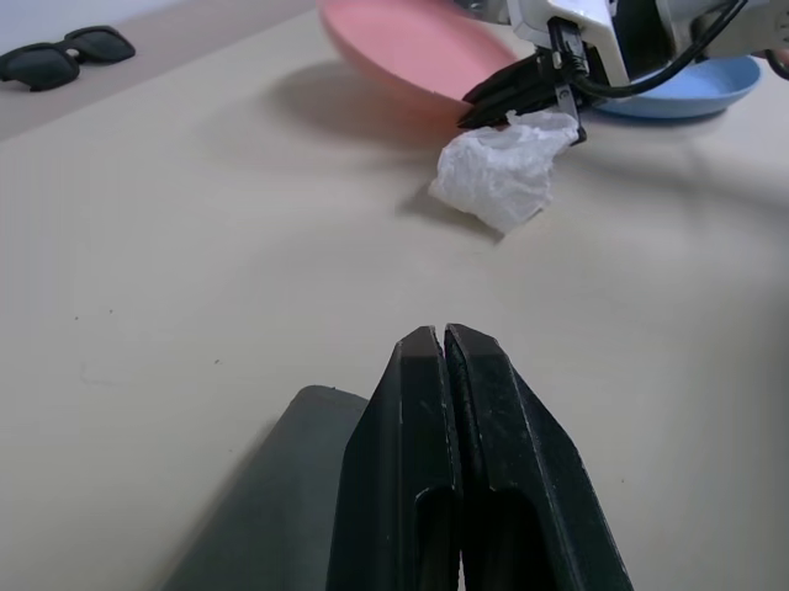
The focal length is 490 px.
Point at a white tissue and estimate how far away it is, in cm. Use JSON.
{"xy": [494, 172], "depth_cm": 26.8}
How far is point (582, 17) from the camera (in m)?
0.256
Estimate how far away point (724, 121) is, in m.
0.407
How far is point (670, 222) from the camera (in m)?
0.309
